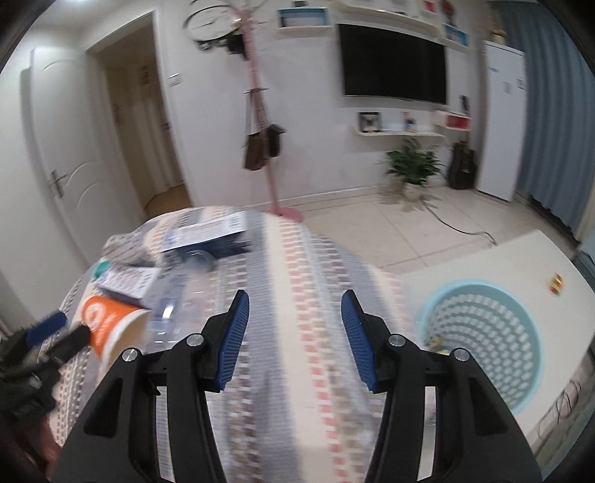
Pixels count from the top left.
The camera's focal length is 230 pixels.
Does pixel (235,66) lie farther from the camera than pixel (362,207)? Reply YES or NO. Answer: NO
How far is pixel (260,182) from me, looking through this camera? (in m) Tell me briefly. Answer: Its depth is about 1.79 meters.
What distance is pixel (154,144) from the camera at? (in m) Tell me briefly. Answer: 2.57 meters or so.
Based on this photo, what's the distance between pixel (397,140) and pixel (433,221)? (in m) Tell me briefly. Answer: Somewhere around 0.77 meters.
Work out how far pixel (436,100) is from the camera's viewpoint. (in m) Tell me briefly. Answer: It's roughly 1.47 meters from the lens.
